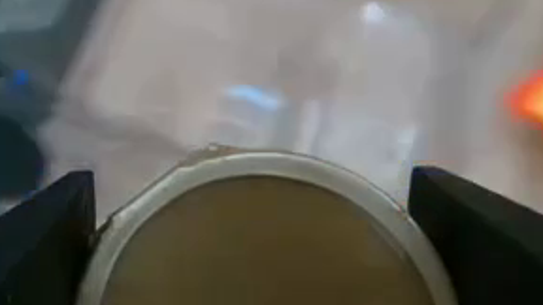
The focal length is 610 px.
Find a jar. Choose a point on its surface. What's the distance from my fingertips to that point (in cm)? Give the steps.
Where the fingertips would meet: at (248, 189), depth ≈ 11.0 cm
Jar: at (263, 285), depth ≈ 9.1 cm
Forward = object depth - fingertip depth = 9.1 - 11.0 = -1.9 cm
Right of the fingertips ≈ 0.1 cm
Down from the fingertips ≈ 1.1 cm
Straight-line distance = sqrt(forward^2 + right^2 + down^2) = sqrt((-1.9)^2 + 0.1^2 + 1.1^2) = 2.2 cm
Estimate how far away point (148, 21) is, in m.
0.447
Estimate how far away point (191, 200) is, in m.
0.094
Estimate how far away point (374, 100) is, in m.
0.393
